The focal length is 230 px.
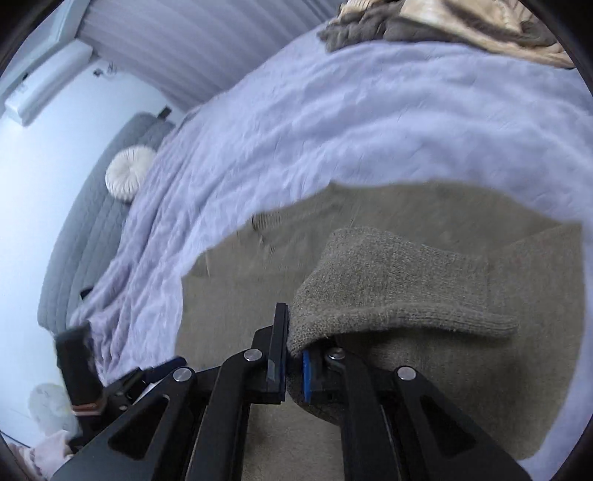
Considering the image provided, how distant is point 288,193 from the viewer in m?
0.29

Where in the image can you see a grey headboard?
(92,207)

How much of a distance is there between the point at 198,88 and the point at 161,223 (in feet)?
5.44

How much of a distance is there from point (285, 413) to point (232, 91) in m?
1.43

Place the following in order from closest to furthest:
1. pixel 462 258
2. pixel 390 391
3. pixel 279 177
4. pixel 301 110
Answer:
pixel 390 391
pixel 462 258
pixel 279 177
pixel 301 110

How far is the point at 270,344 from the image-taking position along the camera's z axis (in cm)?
8.8

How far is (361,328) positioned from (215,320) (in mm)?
248

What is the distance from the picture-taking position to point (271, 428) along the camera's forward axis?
16.5 centimetres

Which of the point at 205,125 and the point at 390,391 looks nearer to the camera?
the point at 390,391

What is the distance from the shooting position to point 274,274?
25.3cm

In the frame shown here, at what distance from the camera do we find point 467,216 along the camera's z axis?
132mm

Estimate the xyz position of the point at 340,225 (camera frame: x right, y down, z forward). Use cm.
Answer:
(4.9, -2.5, 21.4)

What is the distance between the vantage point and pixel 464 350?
0.279ft

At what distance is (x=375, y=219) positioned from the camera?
0.19 meters

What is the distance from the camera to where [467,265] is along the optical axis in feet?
0.33

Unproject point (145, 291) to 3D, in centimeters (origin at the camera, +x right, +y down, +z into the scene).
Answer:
(-42.2, 11.6, 57.4)

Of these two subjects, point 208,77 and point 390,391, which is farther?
point 208,77

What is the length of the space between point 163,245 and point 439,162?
0.69 metres
